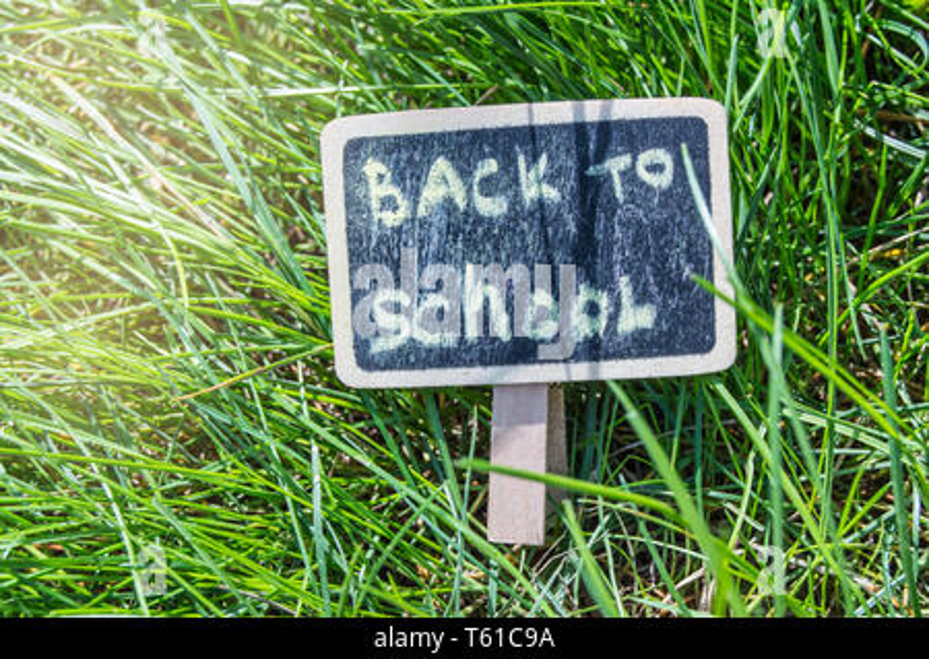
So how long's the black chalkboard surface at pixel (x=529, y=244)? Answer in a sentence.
The real-world length of the black chalkboard surface at pixel (x=529, y=244) comes to approximately 100 millimeters.
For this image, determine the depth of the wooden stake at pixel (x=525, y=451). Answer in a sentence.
The camera sees the wooden stake at pixel (x=525, y=451) at a depth of 297 millimeters.
